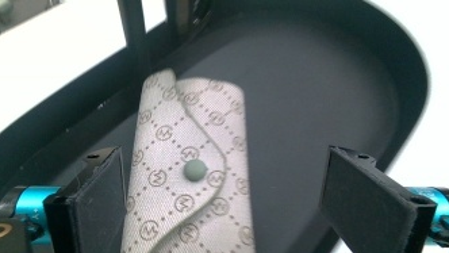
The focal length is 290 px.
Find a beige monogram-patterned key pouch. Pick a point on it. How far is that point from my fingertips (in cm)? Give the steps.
Where the fingertips would meet: pixel (222, 181), depth ≈ 11.4 cm
Beige monogram-patterned key pouch: pixel (188, 232), depth ≈ 12.6 cm
Ahead = object depth − fingertip depth = 12.6 − 11.4 = 1.2 cm
Right of the fingertips ≈ -1.3 cm
Down from the fingertips ≈ 2.2 cm
Distance = √(ahead² + right² + down²) = √(1.2² + (-1.3)² + 2.2²) = 2.8 cm
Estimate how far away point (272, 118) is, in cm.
18.8
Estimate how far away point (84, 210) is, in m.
0.075
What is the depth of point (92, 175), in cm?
8.3
